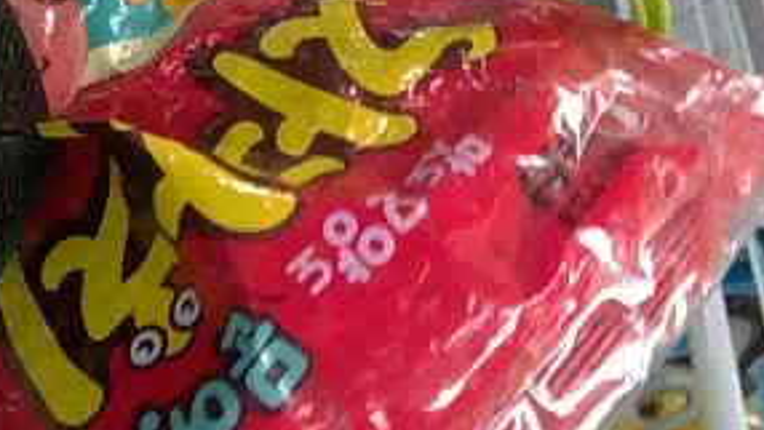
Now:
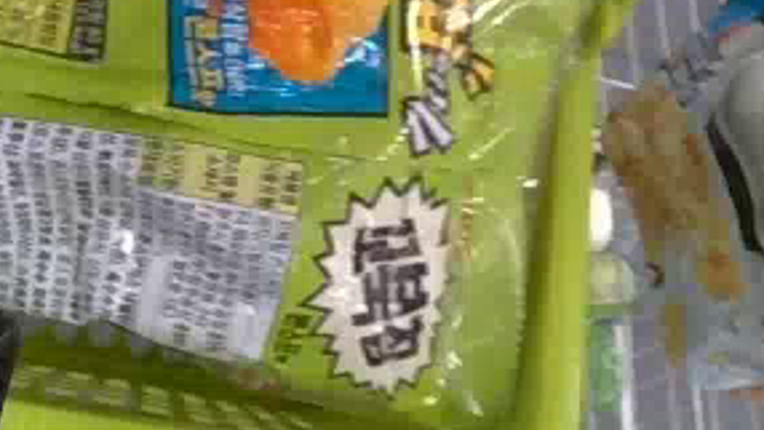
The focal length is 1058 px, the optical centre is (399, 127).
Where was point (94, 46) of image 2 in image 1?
moved
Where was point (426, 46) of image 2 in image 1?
moved
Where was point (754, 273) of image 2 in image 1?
out of view
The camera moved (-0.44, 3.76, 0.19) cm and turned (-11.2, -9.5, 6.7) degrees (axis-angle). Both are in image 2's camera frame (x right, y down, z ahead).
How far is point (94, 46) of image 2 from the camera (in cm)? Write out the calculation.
Same point in image 1: it moved, so can't triangulate
Estimated depth ~ 26.4 cm
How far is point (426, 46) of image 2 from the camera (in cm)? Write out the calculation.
Same point in image 1: it moved, so can't triangulate
Estimated depth ~ 27.4 cm
